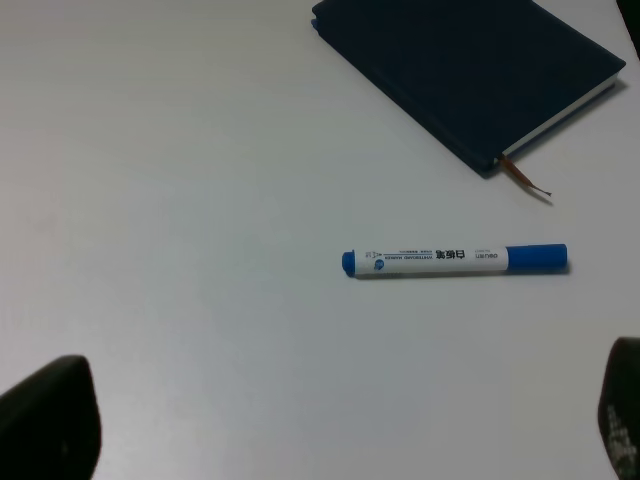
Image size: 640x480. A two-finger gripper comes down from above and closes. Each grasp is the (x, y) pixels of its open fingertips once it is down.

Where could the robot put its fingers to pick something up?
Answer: [[449, 243], [459, 290]]

